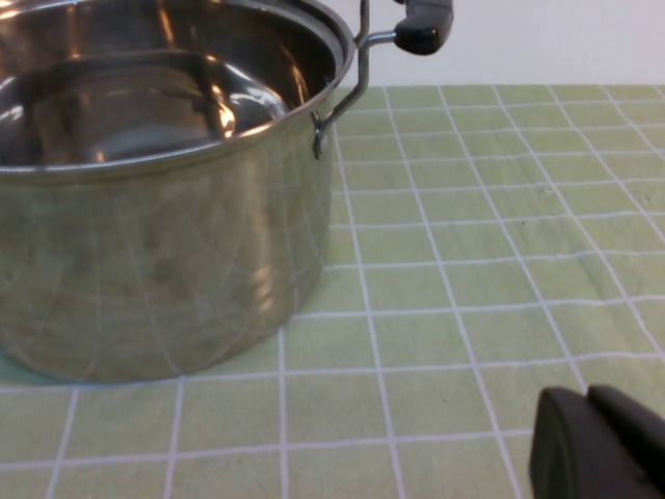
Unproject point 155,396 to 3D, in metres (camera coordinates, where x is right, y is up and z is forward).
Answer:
(-0.082, -0.062, 0.296)

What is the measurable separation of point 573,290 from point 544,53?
0.834 feet

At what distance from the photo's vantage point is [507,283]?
365 mm

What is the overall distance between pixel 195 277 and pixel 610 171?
0.327m

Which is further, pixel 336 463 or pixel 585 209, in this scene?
pixel 585 209

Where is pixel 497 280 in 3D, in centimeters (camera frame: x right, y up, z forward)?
(9.7, -1.0, 36.7)

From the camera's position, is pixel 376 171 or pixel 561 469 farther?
pixel 376 171

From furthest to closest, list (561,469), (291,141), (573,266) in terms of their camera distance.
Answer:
1. (573,266)
2. (291,141)
3. (561,469)

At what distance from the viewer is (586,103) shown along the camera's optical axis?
52.5cm

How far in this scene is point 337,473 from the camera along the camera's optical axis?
273mm

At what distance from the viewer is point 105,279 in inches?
9.87

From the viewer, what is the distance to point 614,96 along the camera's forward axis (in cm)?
53.7

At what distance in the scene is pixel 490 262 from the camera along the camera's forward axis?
37.8cm

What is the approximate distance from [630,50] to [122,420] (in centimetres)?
48.9

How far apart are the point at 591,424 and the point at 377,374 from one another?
0.217 meters

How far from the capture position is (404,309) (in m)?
0.346

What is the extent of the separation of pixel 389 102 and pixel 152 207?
1.045 ft

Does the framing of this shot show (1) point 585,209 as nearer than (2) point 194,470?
No

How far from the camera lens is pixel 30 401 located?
29.1 cm

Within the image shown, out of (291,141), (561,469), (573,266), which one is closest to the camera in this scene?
(561,469)

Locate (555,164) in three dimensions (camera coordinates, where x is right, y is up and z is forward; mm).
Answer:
(162, 71, 457)

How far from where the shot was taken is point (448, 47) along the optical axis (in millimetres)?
521

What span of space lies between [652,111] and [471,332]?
309 mm
